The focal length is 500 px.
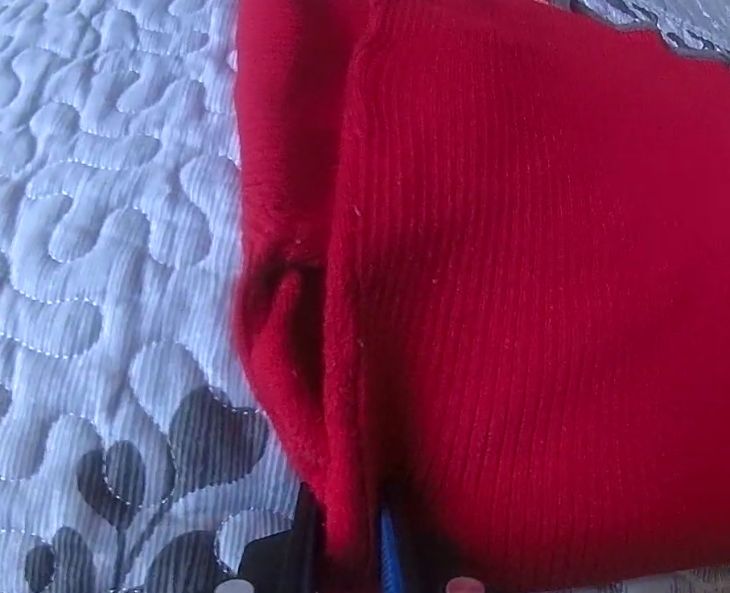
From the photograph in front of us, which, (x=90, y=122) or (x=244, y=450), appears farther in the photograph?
(x=90, y=122)

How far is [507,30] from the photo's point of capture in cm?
19.6

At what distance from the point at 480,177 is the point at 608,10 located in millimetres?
241

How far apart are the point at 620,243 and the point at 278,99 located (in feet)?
0.390

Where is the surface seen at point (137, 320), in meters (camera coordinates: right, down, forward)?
(-0.061, 0.005, 0.123)

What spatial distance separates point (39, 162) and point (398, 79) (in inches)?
5.02

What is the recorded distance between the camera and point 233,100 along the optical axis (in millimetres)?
166

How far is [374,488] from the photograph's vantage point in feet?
0.339

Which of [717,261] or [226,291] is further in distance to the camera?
[717,261]

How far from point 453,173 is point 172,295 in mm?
87

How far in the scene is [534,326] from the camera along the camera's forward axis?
12.9 centimetres

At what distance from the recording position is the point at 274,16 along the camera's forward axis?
164 millimetres

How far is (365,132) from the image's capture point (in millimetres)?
145

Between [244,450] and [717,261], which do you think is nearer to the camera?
[244,450]

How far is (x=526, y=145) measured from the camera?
0.155m

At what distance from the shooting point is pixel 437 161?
142mm

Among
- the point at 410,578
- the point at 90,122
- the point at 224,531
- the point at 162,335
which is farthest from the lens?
the point at 90,122

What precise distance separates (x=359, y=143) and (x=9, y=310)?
11.5cm

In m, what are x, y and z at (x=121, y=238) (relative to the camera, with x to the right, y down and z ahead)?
(-0.072, -0.019, 0.134)

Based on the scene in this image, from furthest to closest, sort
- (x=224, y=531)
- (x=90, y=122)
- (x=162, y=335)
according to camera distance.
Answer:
(x=90, y=122), (x=162, y=335), (x=224, y=531)

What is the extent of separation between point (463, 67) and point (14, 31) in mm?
212

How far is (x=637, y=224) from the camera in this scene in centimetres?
15.3

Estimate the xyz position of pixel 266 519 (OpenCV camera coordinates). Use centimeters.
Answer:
(-2.3, 5.2, 10.6)
